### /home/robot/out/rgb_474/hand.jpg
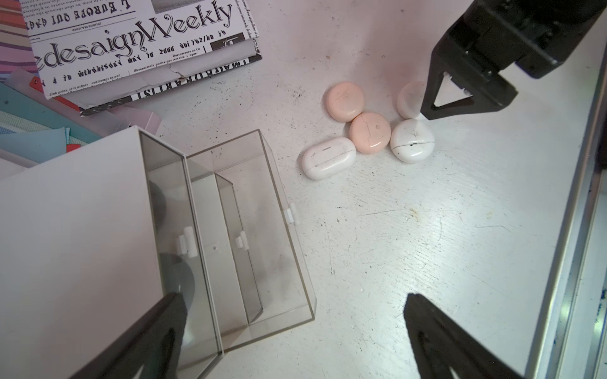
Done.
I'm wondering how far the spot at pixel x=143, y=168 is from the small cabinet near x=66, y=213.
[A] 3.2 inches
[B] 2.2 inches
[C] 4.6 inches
[B]
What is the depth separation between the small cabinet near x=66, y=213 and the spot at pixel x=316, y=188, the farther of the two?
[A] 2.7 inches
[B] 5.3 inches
[B]
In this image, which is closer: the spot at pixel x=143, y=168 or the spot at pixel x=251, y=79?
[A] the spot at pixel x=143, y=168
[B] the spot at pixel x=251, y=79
[A]
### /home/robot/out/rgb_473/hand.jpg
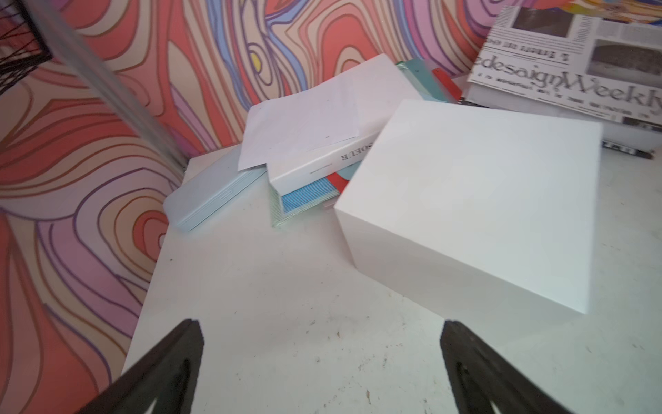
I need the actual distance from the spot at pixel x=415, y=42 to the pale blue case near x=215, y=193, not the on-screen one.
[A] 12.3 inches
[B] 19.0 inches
[B]
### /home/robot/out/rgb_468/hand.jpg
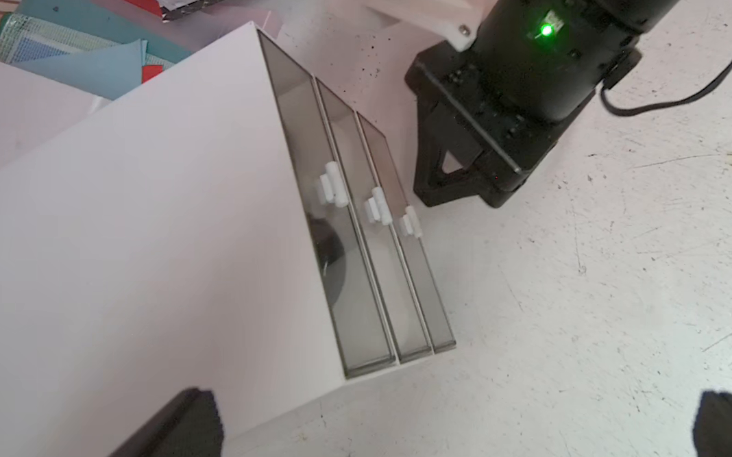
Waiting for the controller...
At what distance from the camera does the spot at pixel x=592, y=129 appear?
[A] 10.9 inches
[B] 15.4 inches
[A]
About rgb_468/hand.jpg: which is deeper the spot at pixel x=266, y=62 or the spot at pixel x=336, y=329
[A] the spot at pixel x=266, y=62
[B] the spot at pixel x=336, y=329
[A]
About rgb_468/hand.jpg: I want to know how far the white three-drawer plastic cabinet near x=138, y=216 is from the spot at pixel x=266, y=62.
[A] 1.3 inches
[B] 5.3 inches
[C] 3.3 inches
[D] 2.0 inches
[C]
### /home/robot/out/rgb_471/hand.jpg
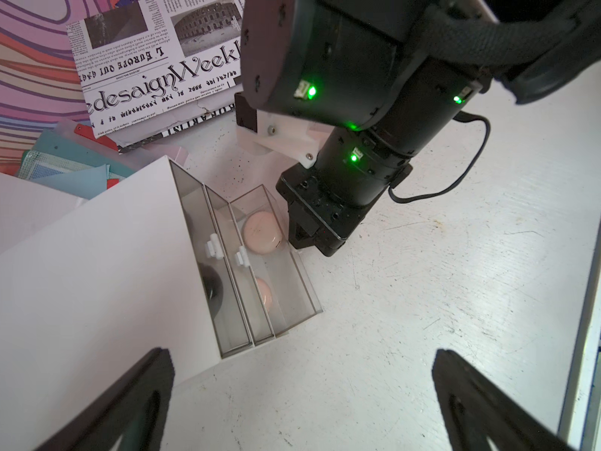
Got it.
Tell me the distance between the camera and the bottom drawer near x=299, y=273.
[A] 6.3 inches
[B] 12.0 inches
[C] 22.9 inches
[B]
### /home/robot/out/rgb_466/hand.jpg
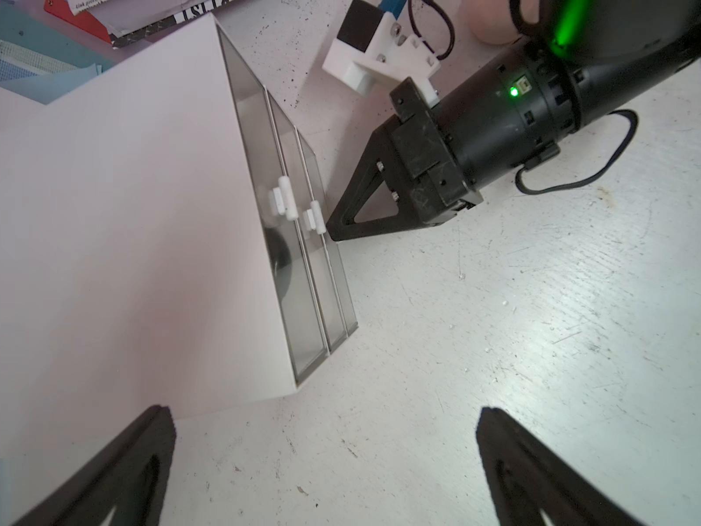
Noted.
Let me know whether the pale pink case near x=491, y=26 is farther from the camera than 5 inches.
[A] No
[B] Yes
[B]
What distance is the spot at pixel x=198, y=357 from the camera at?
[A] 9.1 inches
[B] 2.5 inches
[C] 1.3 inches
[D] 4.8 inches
[D]
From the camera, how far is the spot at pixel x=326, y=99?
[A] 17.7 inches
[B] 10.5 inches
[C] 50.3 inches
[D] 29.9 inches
[B]
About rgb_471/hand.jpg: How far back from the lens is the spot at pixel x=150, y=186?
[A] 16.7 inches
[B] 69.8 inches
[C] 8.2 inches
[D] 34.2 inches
[C]
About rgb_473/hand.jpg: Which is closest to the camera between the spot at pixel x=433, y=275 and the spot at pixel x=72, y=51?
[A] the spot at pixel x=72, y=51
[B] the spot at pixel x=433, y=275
[B]
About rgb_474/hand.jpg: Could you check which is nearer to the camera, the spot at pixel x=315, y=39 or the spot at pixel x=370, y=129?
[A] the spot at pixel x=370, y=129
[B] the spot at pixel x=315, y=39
[A]
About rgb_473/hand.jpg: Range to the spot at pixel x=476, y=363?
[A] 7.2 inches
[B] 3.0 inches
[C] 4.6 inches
[B]
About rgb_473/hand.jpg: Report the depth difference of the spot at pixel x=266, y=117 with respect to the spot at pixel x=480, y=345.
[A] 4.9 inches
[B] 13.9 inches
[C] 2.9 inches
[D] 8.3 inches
[B]
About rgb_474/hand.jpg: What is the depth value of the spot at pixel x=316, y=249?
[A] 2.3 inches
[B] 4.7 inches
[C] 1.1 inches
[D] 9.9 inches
[D]
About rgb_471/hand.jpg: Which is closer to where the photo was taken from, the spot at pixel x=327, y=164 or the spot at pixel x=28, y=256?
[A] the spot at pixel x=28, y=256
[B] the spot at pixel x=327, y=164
[B]
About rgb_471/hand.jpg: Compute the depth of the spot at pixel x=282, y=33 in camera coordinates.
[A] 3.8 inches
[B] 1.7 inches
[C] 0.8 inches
[A]
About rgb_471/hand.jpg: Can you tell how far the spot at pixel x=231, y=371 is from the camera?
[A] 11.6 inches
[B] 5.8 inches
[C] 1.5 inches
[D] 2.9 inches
[A]
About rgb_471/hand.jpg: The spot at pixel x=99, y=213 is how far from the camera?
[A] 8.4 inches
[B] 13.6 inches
[A]
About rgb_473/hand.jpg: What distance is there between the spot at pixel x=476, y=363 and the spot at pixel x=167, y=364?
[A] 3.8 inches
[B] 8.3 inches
[A]
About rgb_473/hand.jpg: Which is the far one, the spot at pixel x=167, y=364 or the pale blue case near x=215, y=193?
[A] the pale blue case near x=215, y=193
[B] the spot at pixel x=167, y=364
[A]
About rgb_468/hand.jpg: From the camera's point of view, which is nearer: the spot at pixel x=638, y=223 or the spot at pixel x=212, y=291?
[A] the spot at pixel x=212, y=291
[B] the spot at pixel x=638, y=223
[A]
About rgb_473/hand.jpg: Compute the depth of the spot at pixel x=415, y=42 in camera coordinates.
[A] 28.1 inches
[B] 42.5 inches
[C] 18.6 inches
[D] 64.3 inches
[C]
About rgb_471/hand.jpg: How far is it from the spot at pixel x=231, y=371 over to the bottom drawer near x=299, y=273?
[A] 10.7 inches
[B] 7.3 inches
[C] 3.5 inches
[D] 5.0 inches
[D]
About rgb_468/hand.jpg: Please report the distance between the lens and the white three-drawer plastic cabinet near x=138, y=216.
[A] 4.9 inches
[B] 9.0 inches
[B]
